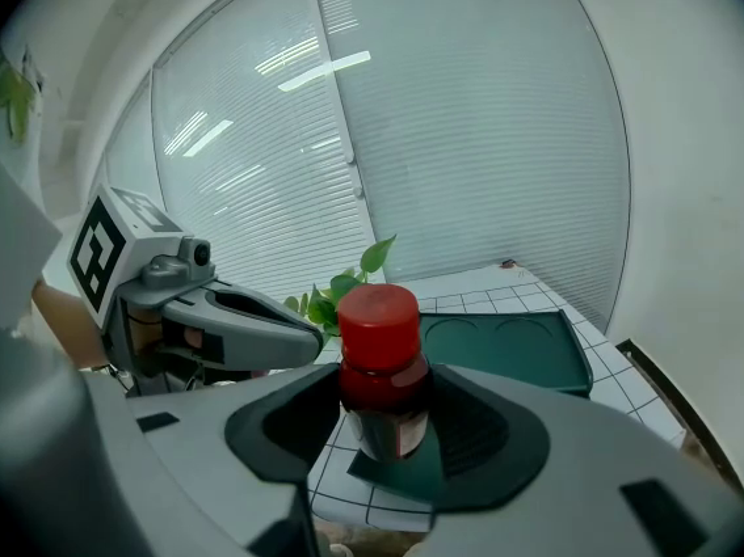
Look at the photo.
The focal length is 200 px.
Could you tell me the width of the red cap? 0.033 metres
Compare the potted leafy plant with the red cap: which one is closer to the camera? The red cap
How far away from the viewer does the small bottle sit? 0.084 metres
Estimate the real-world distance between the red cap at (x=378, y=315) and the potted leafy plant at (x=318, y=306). 0.291 metres
